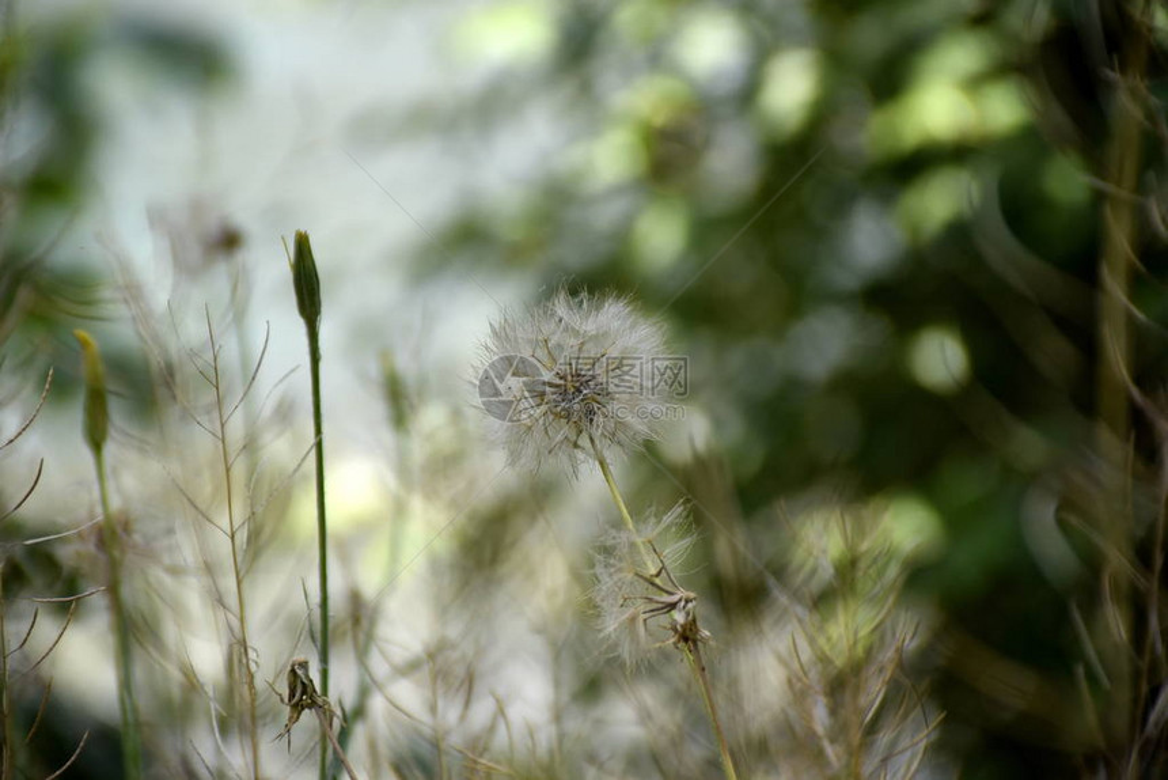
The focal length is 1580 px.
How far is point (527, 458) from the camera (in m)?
0.385
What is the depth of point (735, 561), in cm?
53.4
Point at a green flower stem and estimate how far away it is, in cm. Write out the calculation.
Position in the image: (319, 502)
Endpoints: (314, 328), (327, 695)
Span in the image = sqrt((327 - 314)^2 + (695 - 328)^2) = 367 px
Actual span: about 7.7 cm
Distance from the camera = focal length * actual span / span in the image = 1580 * 7.7 / 367 = 33.1 cm
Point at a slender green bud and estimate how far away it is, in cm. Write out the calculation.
Position in the image: (94, 393)
Endpoints: (87, 333), (99, 454)
Span in the image = sqrt((99 - 87)^2 + (454 - 333)^2) = 122 px
Actual span: about 2.6 cm
Distance from the camera = focal length * actual span / span in the image = 1580 * 2.6 / 122 = 33.7 cm
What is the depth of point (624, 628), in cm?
37.9
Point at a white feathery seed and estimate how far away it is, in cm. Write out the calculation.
Position in the image: (571, 379)
Endpoints: (492, 416), (663, 336)
Span in the image = sqrt((663 - 492)^2 + (416 - 336)^2) = 189 px
Actual span: about 4.8 cm
Distance from the camera = focal length * actual span / span in the image = 1580 * 4.8 / 189 = 40.1 cm
